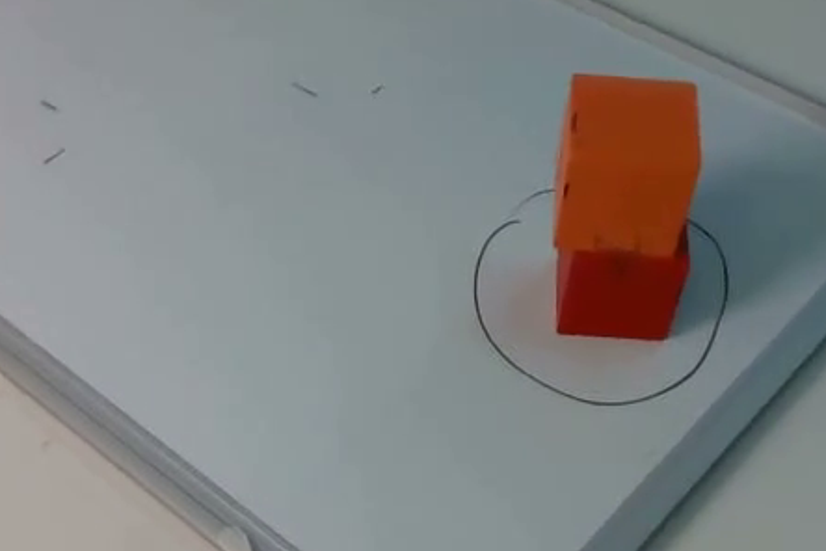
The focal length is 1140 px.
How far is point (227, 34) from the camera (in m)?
0.646
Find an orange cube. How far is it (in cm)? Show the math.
Position in the image: (627, 170)
Edges: (624, 249), (633, 78)
Size in the image = √((633 - 624)² + (249 - 78)²) = 171 px
Physical size ≈ 6.7 cm
Distance from the camera = focal length · physical size / size in the image = 1140 · 6.7 / 171 = 44.7 cm
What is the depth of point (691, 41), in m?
0.655
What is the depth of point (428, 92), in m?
0.615
